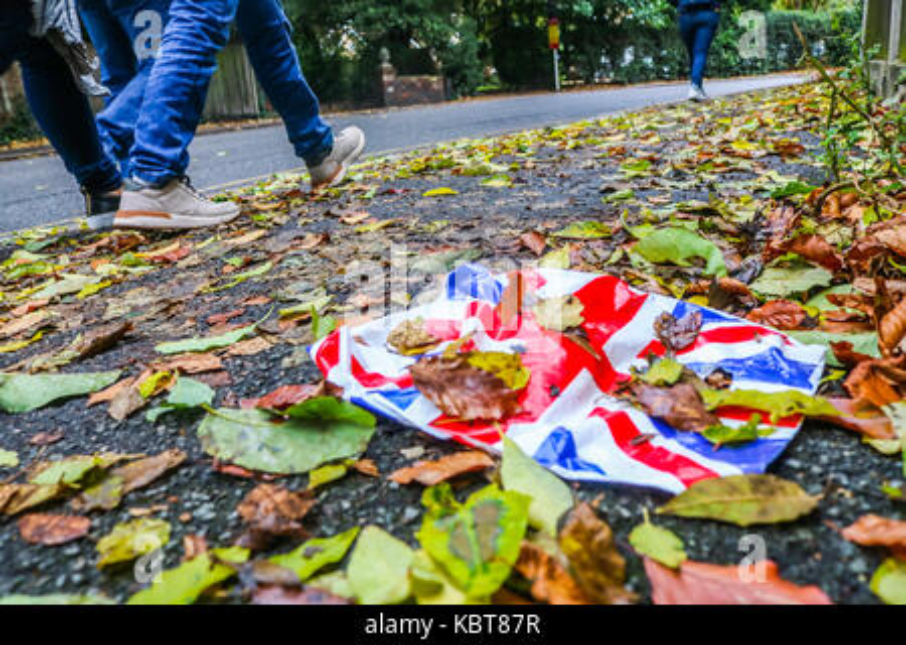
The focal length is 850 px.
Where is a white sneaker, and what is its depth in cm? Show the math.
Location: (170, 208)
Edge pixels: (119, 206), (238, 210)
Span in the image = √((238 - 119)² + (210 - 206)²) = 119 px
Real span ≈ 27.5 cm
Depth = focal length · real span / span in the image = 850 · 27.5 / 119 = 196.4 cm
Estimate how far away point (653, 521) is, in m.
0.856
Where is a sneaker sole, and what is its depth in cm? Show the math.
Location: (166, 220)
Edge pixels: (113, 220), (232, 220)
Span in the image = 232 - 113 = 119 px
Real span ≈ 27.0 cm
Depth = focal length · real span / span in the image = 850 · 27.0 / 119 = 192.9 cm
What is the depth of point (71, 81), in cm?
215.4
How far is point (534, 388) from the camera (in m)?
1.022
